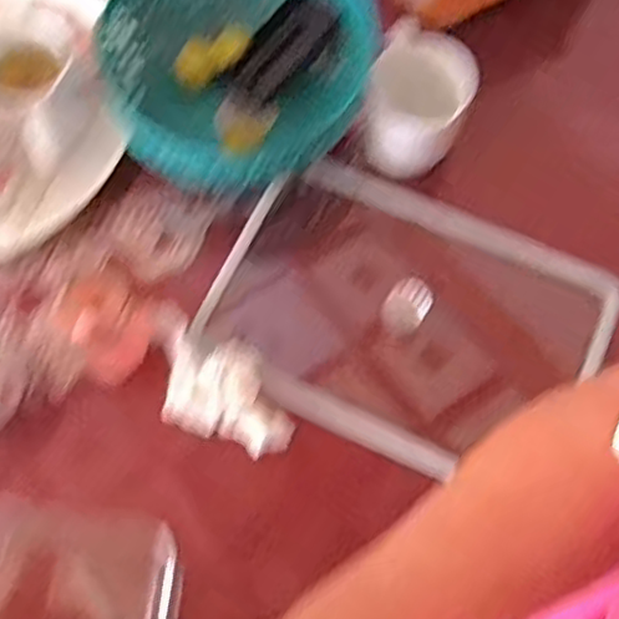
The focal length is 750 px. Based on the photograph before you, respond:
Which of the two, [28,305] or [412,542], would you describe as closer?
[412,542]

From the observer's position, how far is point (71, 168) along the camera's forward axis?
60.2 cm

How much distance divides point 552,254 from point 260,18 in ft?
1.02

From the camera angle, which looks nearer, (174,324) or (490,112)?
(174,324)

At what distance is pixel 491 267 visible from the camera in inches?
23.83

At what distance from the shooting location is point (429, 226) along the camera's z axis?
0.61 metres

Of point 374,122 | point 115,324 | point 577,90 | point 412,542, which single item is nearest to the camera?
point 412,542

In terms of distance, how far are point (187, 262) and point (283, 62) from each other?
188mm

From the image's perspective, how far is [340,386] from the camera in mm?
666

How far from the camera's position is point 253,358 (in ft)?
1.83

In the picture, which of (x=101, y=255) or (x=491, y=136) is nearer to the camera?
(x=101, y=255)

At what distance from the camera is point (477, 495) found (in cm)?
34.5

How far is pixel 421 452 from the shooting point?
542 millimetres

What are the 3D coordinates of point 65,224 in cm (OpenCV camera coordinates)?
(-20.1, -7.0, 60.8)

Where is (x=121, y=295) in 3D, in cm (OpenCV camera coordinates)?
(-13.1, -1.0, 51.6)

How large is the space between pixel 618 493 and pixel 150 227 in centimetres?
41.2

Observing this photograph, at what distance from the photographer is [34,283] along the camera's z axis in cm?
60.7

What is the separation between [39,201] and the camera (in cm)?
60.1

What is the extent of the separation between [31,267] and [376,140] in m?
0.30

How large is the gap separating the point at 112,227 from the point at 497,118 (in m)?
0.40

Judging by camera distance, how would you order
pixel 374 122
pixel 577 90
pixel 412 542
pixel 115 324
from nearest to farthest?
pixel 412 542, pixel 115 324, pixel 374 122, pixel 577 90

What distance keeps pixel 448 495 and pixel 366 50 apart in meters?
0.40

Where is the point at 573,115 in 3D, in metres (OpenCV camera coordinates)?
(0.263, -0.194, 0.744)
